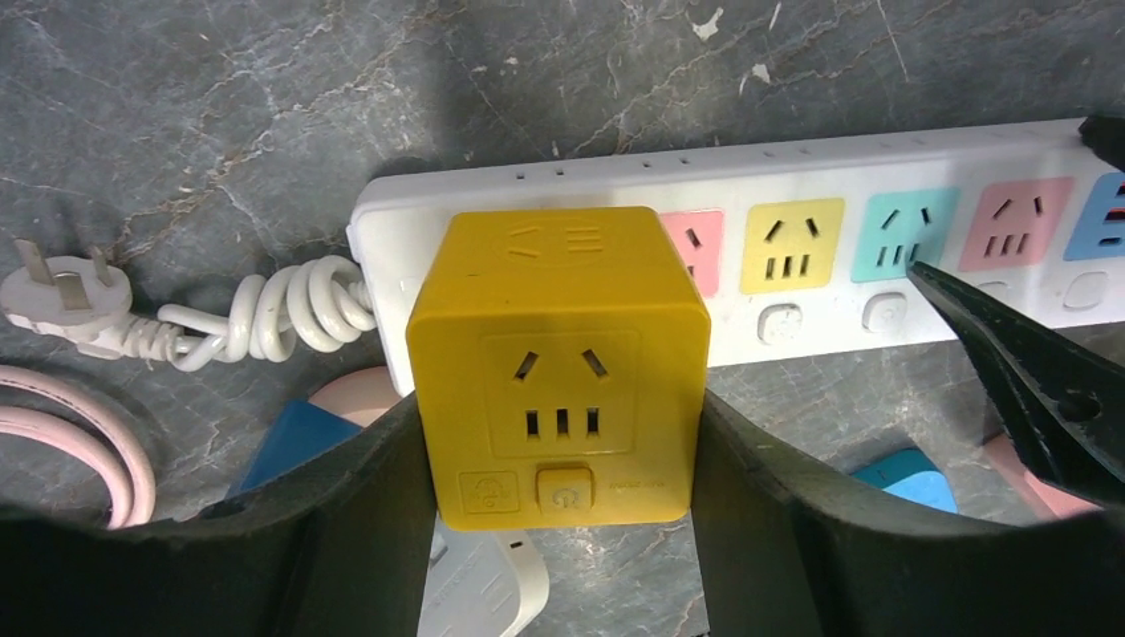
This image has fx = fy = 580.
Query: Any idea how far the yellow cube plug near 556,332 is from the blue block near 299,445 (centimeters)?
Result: 13 cm
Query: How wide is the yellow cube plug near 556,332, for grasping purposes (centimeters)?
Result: 6 cm
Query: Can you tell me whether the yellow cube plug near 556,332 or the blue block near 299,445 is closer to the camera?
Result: the yellow cube plug
